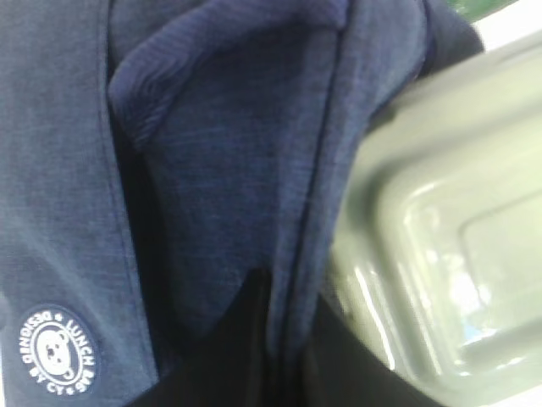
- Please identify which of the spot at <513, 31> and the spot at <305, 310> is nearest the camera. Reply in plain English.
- The spot at <513, 31> and the spot at <305, 310> differ in depth, and the closer of them is the spot at <305, 310>.
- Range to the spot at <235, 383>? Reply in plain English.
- The estimated depth of the spot at <235, 383> from the camera is 0.066 m.
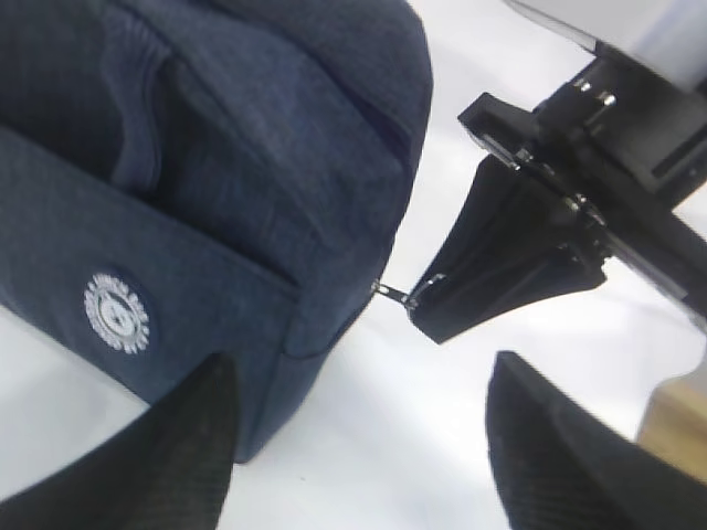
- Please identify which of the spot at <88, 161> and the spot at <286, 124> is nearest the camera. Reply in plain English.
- The spot at <88, 161> and the spot at <286, 124> differ in depth, and the closer of them is the spot at <286, 124>.
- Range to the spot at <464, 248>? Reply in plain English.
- The estimated depth of the spot at <464, 248> from the camera is 0.190 m.
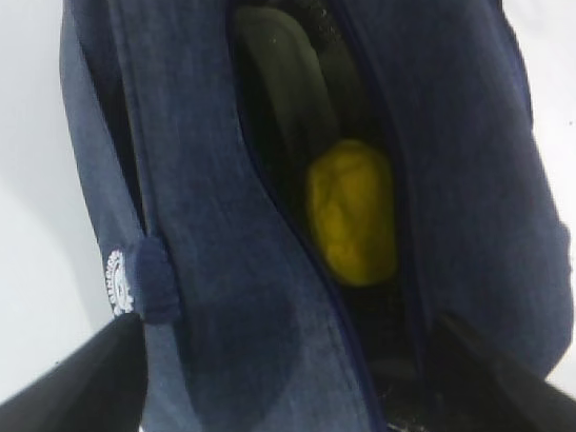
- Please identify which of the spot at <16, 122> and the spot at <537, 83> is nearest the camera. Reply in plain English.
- The spot at <16, 122> and the spot at <537, 83> differ in depth, and the closer of them is the spot at <16, 122>.
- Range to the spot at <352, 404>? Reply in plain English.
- The estimated depth of the spot at <352, 404> from the camera is 0.125 m.
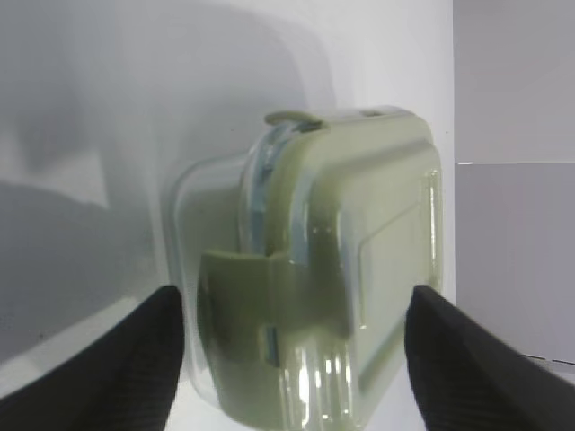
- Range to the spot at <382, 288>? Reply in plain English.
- The estimated depth of the spot at <382, 288> from the camera is 0.148 m.
